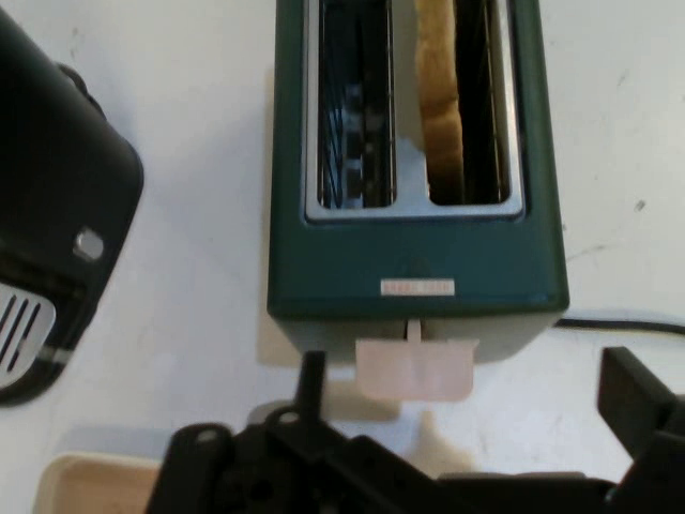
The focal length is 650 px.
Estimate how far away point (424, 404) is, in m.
0.404
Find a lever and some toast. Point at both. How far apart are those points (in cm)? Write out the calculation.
Lever: at (414, 367), depth: about 27.1 cm
Toast: at (442, 102), depth: about 25.6 cm
Gap across the image: about 10.8 cm
Depth gap = 27.1 - 25.6 = 1.5 cm
Total distance = sqrt(gap across the image^2 + depth gap^2) = sqrt(10.8^2 + 1.5^2) = 10.9 cm
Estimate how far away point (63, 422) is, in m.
0.420
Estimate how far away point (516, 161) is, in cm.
27.7
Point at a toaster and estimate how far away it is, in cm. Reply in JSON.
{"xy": [417, 257], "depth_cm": 26.6}
